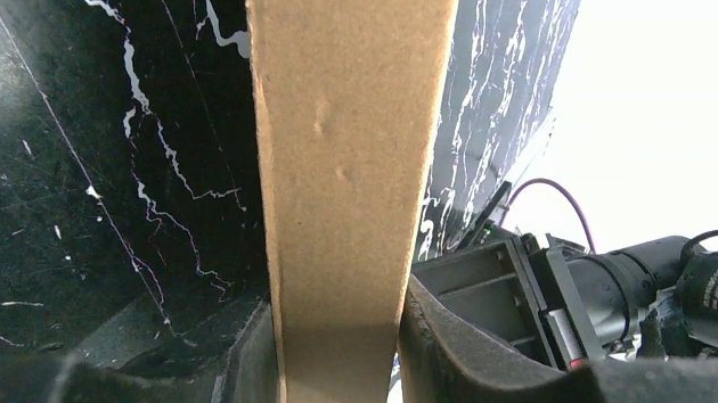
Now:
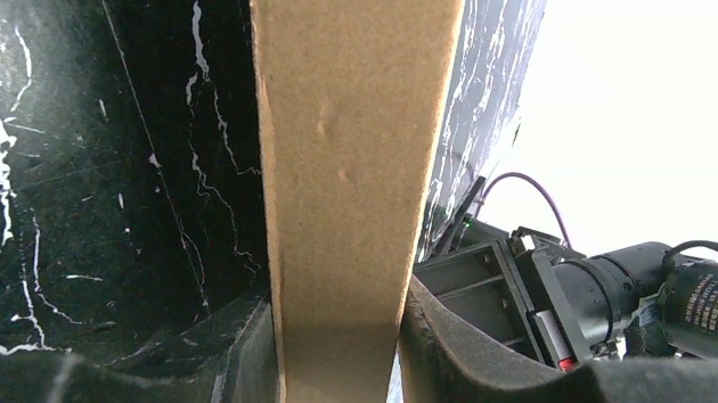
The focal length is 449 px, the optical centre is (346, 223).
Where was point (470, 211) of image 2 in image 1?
[492, 217]
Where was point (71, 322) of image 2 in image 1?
[11, 345]
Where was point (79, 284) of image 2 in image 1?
[17, 309]
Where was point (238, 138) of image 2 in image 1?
[191, 164]
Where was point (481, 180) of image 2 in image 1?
[506, 185]
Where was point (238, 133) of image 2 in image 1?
[191, 160]
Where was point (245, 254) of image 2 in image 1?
[210, 273]
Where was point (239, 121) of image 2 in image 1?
[191, 148]
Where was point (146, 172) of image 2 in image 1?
[84, 203]
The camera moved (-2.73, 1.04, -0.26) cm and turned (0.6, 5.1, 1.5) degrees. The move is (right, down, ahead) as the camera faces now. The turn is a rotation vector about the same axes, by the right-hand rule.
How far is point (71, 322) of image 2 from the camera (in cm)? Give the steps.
Match in image 1: (11, 345)
Lens distortion: small
With the camera's turn undone = (11, 345) rotated by (-0.6, -5.1, -1.5) degrees = (-53, 369)
Parallax in x = -53 - 71 = -124 px
Pixels from centre = -53 - 346 = -399 px
Depth = (focal length × move right - pixels from centre × move ahead) / parallax = (449 × (-2.73) - (-399) × (-0.26)) / (-124) = (-1225.77 - 103.74) / (-124) = -1329.51 / (-124) = 10.7 cm
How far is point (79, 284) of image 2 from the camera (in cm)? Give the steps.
Match in image 1: (17, 309)
Lens distortion: small
With the camera's turn undone = (17, 309) rotated by (-0.6, -5.1, -1.5) degrees = (-47, 330)
Parallax in x = -47 - 79 = -126 px
Pixels from centre = -47 - 346 = -393 px
Depth = (focal length × move right - pixels from centre × move ahead) / parallax = (449 × (-2.73) - (-393) × (-0.26)) / (-126) = (-1225.77 - 102.18) / (-126) = -1327.95 / (-126) = 10.5 cm
